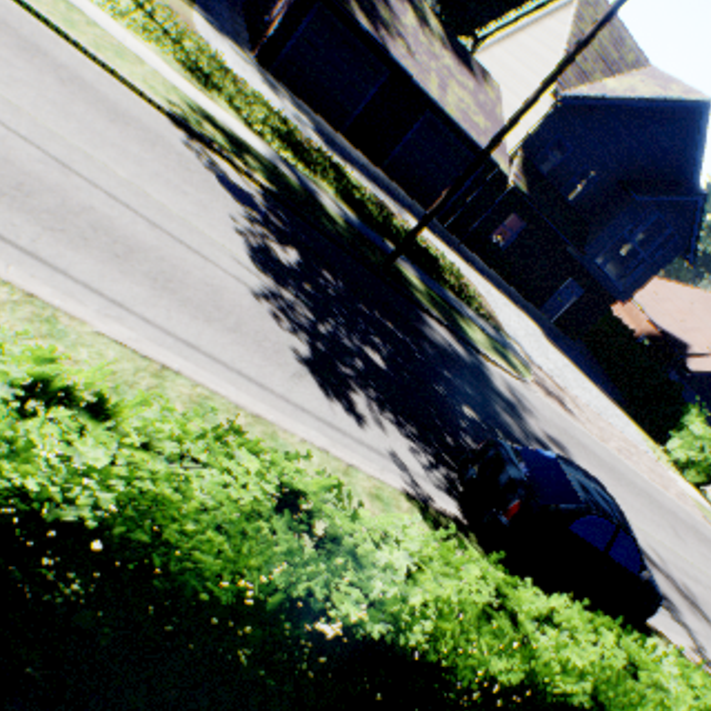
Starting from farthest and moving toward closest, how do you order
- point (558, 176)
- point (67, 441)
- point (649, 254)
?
point (649, 254)
point (558, 176)
point (67, 441)

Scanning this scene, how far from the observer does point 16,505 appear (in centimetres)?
359

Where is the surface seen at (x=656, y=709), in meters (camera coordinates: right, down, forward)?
(3.01, 3.54, 6.40)

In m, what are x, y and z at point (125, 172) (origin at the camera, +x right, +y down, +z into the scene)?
(-3.47, -2.70, 11.96)

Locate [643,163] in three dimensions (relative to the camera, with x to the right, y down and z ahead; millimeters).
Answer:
(13010, -8408, 32475)

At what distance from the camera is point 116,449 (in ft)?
13.1

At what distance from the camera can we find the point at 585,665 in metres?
6.07

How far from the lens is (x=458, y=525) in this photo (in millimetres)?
10373

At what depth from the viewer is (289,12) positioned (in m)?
27.6

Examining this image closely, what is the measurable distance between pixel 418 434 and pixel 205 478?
320 inches

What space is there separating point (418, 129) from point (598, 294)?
41.3 ft

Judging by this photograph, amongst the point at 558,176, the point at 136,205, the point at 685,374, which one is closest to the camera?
the point at 136,205

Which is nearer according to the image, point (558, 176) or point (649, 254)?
point (558, 176)

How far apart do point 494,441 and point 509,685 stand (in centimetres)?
590

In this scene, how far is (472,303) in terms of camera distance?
24341mm

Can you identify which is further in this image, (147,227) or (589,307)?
(589,307)

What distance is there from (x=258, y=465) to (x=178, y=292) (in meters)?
5.82

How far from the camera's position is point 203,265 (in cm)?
1134

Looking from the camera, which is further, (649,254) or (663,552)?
(649,254)

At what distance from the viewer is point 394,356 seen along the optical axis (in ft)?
47.6

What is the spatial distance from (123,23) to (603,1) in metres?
23.6

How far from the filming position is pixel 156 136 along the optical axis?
14284 millimetres

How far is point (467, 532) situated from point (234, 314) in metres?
4.72
